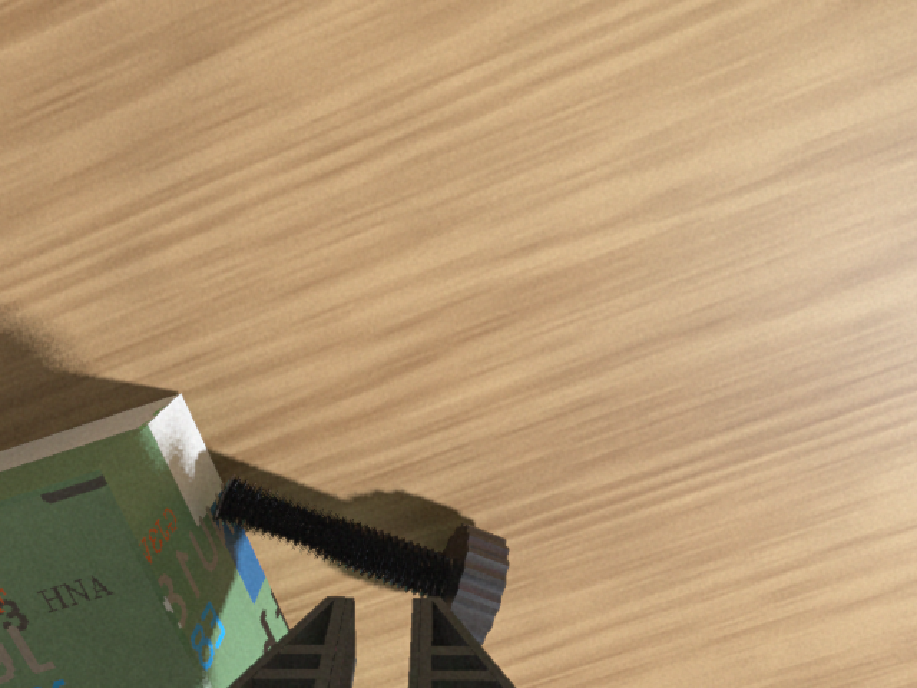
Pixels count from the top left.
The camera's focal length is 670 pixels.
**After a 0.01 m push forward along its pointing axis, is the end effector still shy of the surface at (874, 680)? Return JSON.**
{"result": true}

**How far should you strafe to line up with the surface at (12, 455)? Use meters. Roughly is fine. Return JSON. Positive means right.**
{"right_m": -0.08}

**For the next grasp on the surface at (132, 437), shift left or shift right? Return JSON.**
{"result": "left"}

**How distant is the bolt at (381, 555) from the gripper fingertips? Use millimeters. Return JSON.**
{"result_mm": 17}

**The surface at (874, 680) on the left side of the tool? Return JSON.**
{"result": false}

